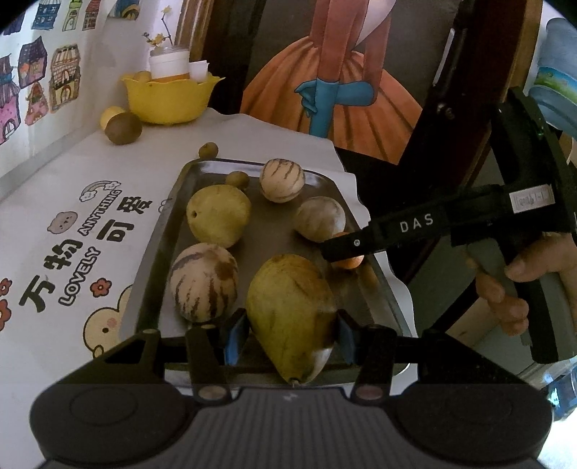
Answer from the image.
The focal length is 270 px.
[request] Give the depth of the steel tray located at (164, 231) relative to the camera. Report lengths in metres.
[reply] 0.213 m
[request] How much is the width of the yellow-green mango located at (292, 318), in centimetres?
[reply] 4.7 cm
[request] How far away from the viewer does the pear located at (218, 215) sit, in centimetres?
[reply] 19.9 cm
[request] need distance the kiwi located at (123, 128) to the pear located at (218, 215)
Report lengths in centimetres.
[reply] 29.8 cm
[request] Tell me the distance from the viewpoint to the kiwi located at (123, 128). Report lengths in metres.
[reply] 0.331 m
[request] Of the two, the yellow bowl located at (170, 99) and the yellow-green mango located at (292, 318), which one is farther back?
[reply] the yellow bowl
